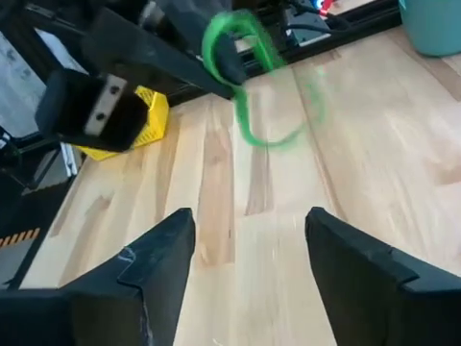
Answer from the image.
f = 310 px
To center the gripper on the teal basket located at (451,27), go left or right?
right
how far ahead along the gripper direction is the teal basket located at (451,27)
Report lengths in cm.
approximately 27.4 centimetres
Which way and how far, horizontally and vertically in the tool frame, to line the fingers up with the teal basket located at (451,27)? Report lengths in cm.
23.6 centimetres right, 8.3 centimetres up
